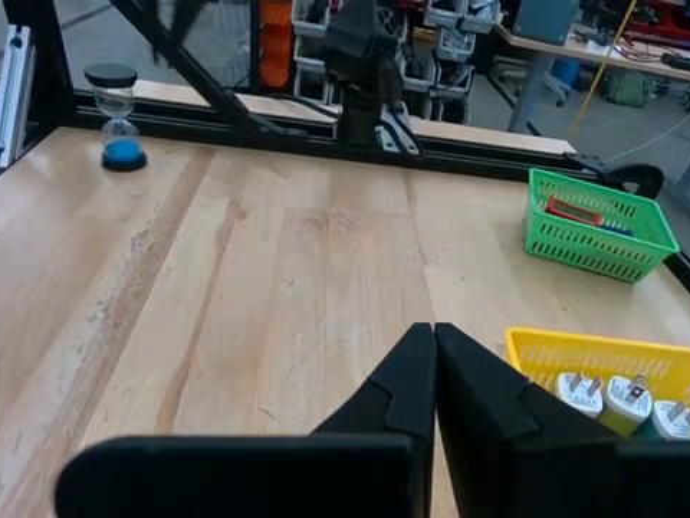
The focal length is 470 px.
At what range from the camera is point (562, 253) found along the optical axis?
0.479 metres

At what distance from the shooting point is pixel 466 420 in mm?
74

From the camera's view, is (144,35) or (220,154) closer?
(144,35)

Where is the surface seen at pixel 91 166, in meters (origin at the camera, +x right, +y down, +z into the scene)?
(-0.269, -0.099, 0.521)

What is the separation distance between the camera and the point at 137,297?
37.7 centimetres

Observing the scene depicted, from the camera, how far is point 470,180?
0.617 m

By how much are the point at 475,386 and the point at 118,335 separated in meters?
0.329

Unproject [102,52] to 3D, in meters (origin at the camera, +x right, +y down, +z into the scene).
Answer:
(-1.482, -1.270, 3.004)

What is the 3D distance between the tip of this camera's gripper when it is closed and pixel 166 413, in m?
0.246

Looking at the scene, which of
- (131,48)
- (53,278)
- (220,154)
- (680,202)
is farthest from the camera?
(131,48)

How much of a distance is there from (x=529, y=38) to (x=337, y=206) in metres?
1.820

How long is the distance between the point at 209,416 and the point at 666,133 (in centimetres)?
418.9

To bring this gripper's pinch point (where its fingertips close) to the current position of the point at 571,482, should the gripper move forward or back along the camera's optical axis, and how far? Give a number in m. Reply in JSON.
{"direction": "back", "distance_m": 0.067}

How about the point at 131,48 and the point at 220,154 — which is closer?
the point at 220,154

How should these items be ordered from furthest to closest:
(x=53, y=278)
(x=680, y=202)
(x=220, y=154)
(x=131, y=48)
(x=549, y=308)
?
(x=131, y=48) > (x=680, y=202) > (x=220, y=154) > (x=549, y=308) > (x=53, y=278)

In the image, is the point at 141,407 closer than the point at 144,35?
Yes

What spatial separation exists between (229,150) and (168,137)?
73 millimetres

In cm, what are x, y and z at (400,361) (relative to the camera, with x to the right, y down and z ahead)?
(1.0, 1.8, 8.2)

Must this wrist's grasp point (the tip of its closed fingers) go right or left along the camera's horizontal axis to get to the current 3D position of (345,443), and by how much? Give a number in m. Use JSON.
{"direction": "left", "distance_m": 0.020}

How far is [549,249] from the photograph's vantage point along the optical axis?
0.481 meters

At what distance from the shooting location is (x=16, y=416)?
0.950ft

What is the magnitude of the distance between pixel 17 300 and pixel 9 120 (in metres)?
0.246

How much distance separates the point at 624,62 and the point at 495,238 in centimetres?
193.0

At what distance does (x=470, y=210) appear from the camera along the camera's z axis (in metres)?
0.552

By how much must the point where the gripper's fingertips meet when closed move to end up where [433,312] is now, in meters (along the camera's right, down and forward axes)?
(0.057, 0.028, 0.295)

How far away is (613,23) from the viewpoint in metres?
2.178

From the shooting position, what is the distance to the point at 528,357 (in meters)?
0.321
